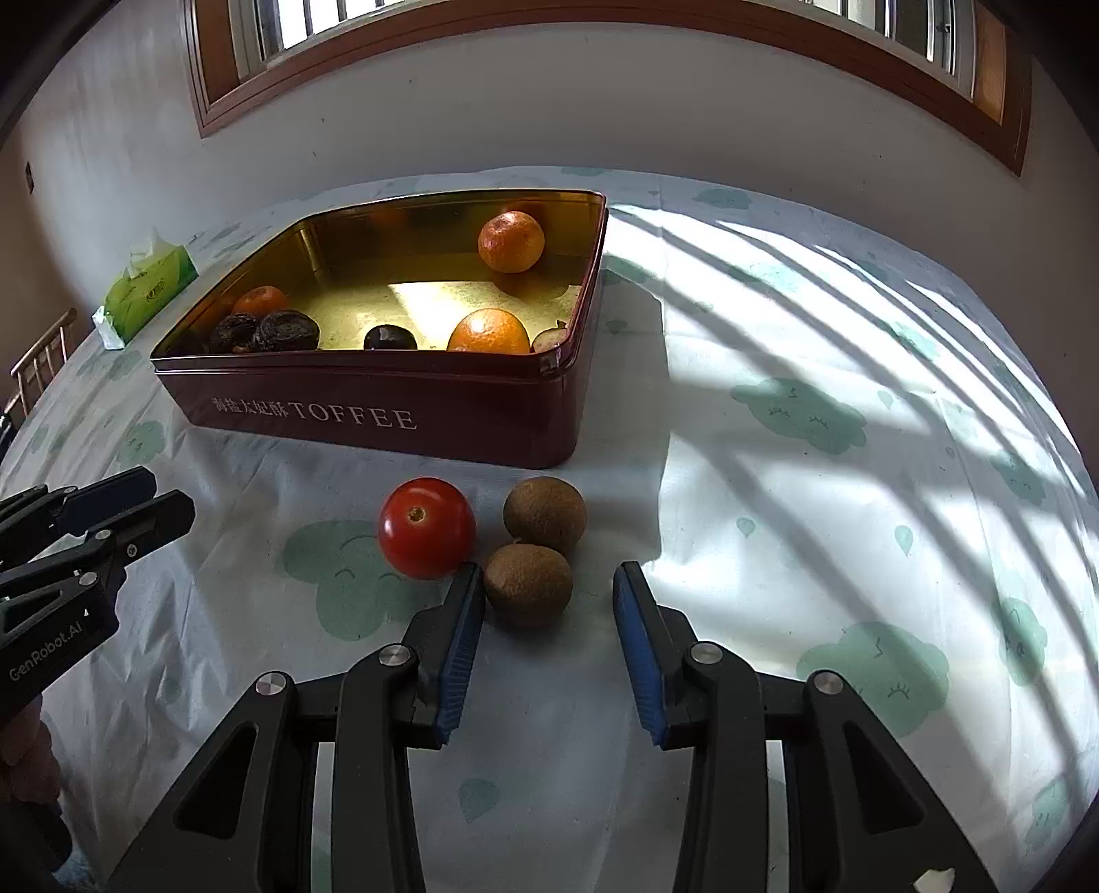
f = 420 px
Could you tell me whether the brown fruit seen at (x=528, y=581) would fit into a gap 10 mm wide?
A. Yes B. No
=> B.
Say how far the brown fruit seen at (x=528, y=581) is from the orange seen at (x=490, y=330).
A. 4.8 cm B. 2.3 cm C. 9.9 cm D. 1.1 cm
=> C.
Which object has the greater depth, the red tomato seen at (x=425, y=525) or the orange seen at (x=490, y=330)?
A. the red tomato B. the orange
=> B.
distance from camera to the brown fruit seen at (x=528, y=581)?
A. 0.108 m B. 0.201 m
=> A.
